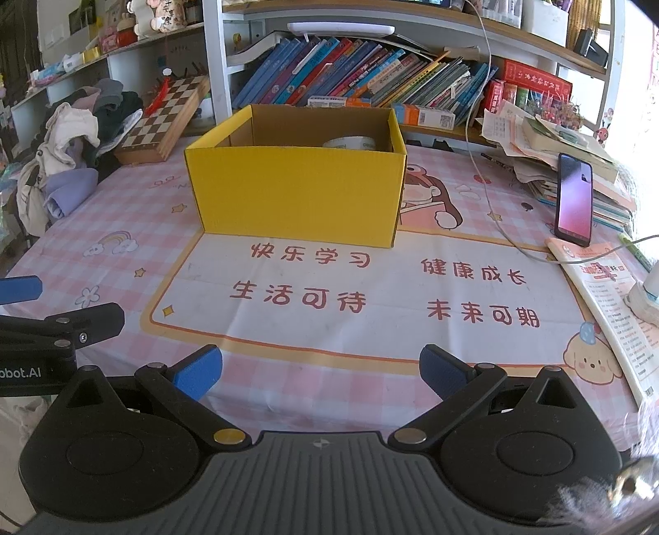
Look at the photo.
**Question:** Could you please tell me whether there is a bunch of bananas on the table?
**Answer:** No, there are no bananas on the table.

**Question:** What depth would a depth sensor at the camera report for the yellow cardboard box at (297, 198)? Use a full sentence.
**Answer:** The yellow cardboard box at (297, 198) appears at a camera distance of 31.7 centimetres.

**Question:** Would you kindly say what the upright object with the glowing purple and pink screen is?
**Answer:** A smartphone

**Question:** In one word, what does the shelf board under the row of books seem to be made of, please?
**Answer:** Wood

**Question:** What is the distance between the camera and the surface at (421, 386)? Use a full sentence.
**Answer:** In camera coordinates, the surface at (421, 386) has a depth of 22.5 centimetres.

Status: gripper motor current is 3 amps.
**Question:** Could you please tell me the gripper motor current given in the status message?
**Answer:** The gripper motor current is 3 amps.

